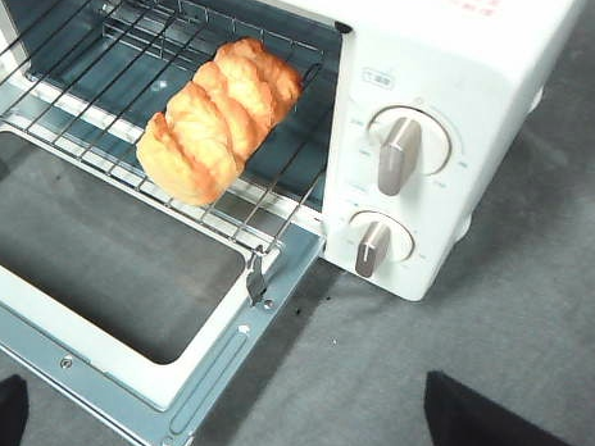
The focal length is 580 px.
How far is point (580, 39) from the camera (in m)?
0.51
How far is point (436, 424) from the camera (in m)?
0.12
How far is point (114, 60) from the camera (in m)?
0.46
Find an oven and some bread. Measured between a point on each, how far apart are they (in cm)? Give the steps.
Oven: at (134, 296), depth ≈ 40.0 cm
Bread: at (194, 149), depth ≈ 31.1 cm
Offset in the image plane ≈ 9.8 cm
Depth offset = 40.0 - 31.1 = 8.9 cm
Distance = √(offset in the image plane² + depth offset²) = √(9.8² + 8.9²) = 13.2 cm
